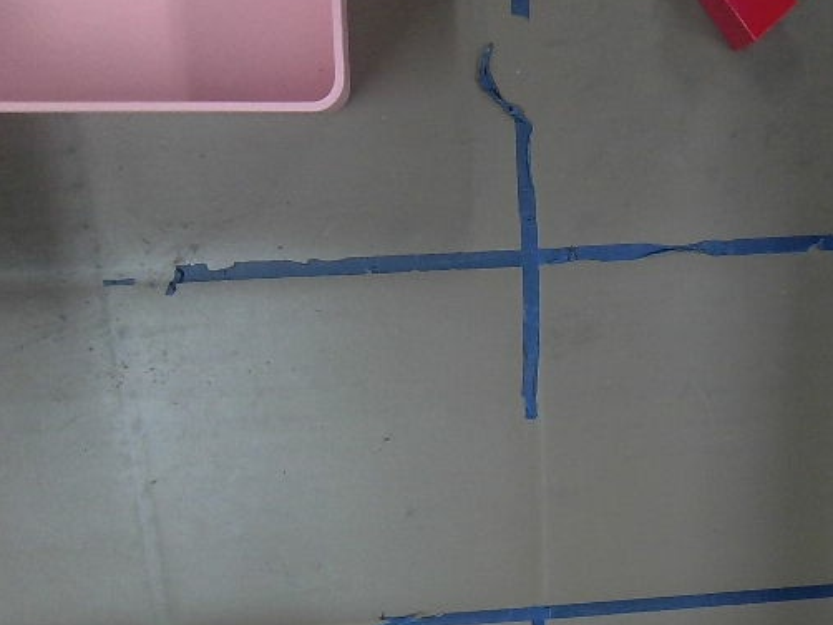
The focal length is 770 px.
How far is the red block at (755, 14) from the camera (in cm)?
41.5
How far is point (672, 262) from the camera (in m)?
0.47
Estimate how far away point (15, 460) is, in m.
0.47
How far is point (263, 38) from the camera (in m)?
0.43
